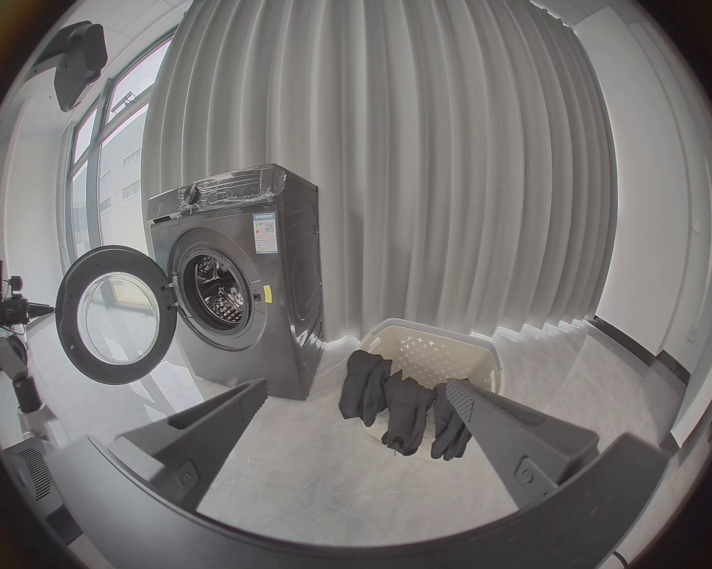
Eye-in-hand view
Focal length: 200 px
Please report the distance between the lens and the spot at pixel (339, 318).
Roughly 107.7 cm
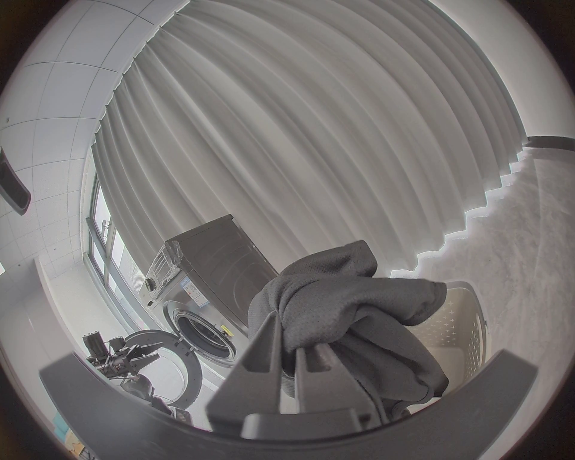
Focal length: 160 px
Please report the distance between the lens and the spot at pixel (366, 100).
Roughly 52.1 cm
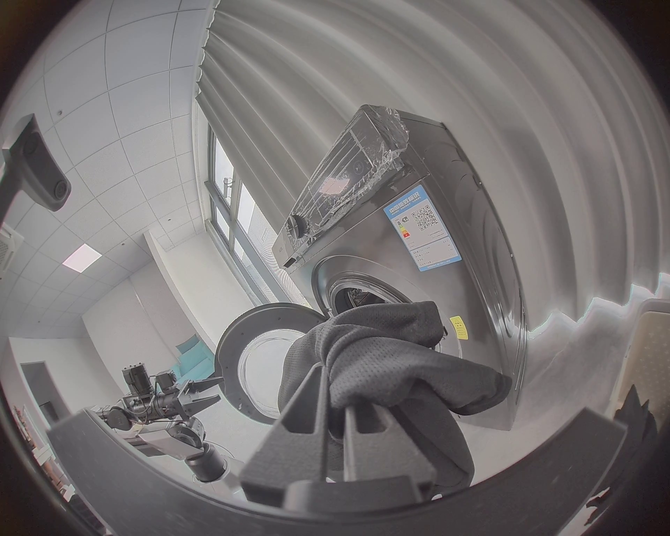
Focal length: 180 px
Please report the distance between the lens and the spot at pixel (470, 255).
Roughly 20.3 cm
